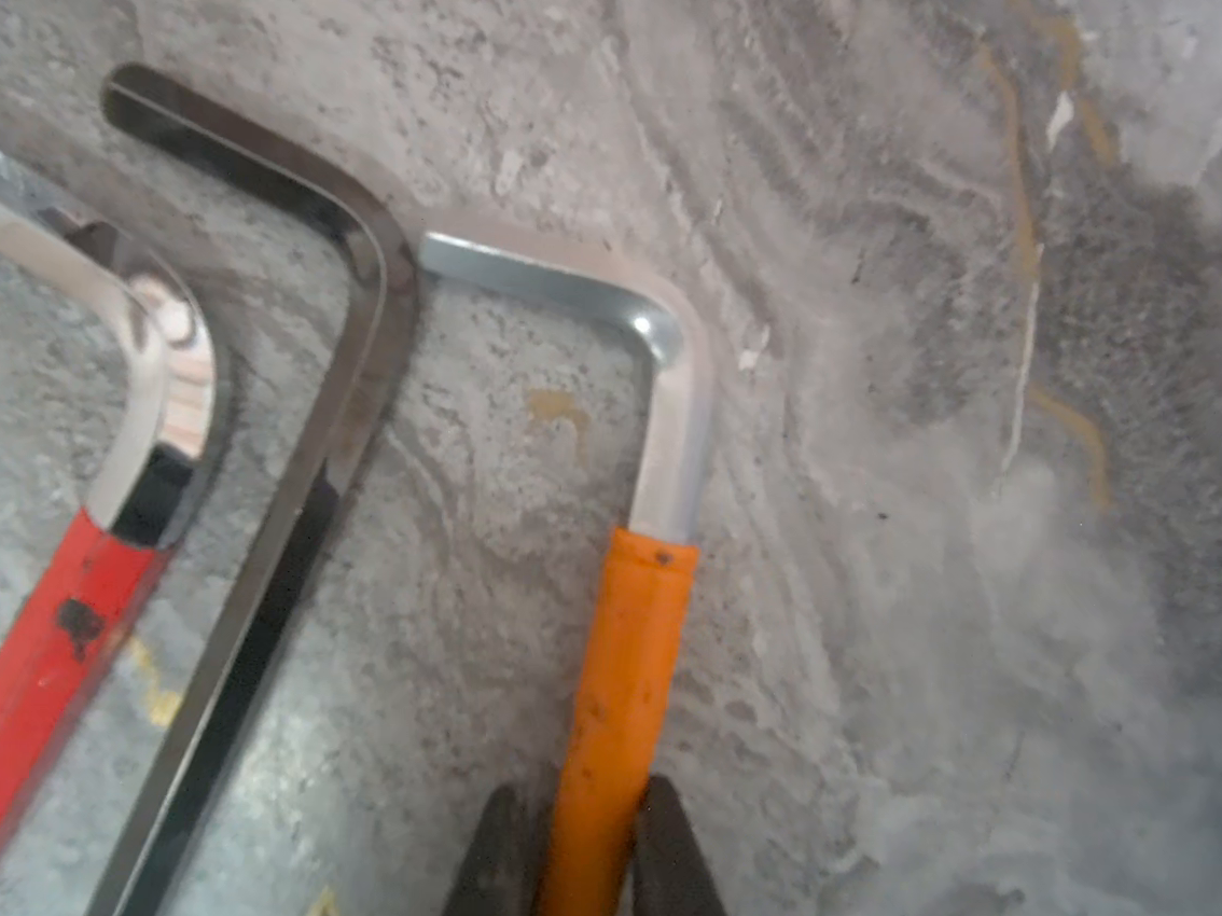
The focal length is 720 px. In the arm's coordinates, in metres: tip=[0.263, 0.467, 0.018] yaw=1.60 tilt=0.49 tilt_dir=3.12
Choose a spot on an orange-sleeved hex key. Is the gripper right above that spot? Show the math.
Orange-sleeved hex key: at (622, 674)
Going straight down, the gripper lands at: (557, 825)
Offset right in the picture ≈ 0.008 m
Offset up in the picture ≈ 0.020 m
Picture right, in the arm's axes = (cos(yaw), sin(yaw)) = (cos(1.60), sin(1.60)) = (-0.029, 1.000)
Picture up, in the arm's axes = (-sin(yaw), cos(yaw)) = (-1.000, -0.029)
Move = offset right * picture right + offset up * picture up = 0.008 * (-0.029, 1.000) + 0.020 * (-1.000, -0.029) = (-0.020, 0.007) m
New position = tip + move = (0.263, 0.467) + (-0.020, 0.007) = (0.243, 0.474) m
Length of the move = sqrt((-0.020)^2 + 0.007^2) = 0.021 m
Lined up (within 0.02 m)? 0.021 >= 0.02, so no
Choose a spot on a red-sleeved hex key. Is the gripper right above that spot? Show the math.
Red-sleeved hex key: at (8, 730)
Going straight down, the gripper lands at: (557, 825)
Offset right in the picture ≈ -0.066 m
Offset up in the picture ≈ 0.015 m
Picture right, in the arm's axes = (cos(yaw), sin(yaw)) = (cos(1.60), sin(1.60)) = (-0.029, 1.000)
Picture up, in the arm's axes = (-sin(yaw), cos(yaw)) = (-1.000, -0.029)
Move = offset right * picture right + offset up * picture up = -0.066 * (-0.029, 1.000) + 0.015 * (-1.000, -0.029) = (-0.013, -0.066) m
New position = tip + move = (0.263, 0.467) + (-0.013, -0.066) = (0.250, 0.401) m
Length of the move = sqrt((-0.013)^2 + (-0.066)^2) = 0.067 m
Lined up (within 0.02 m)? 0.067 >= 0.02, so no
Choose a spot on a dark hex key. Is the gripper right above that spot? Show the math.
Dark hex key: at (252, 584)
Going straight down, the gripper lands at: (557, 825)
Offset right in the picture ≈ -0.039 m
Offset up in the picture ≈ 0.029 m
Picture right, in the arm's axes = (cos(yaw), sin(yaw)) = (cos(1.60), sin(1.60)) = (-0.029, 1.000)
Picture up, in the arm's axes = (-sin(yaw), cos(yaw)) = (-1.000, -0.029)
Move = offset right * picture right + offset up * picture up = -0.039 * (-0.029, 1.000) + 0.029 * (-1.000, -0.029) = (-0.028, -0.040) m
New position = tip + move = (0.263, 0.467) + (-0.028, -0.040) = (0.235, 0.427) m
Length of the move = sqrt((-0.028)^2 + (-0.040)^2) = 0.049 m
Lined up (within 0.02 m)? 0.049 >= 0.02, so no
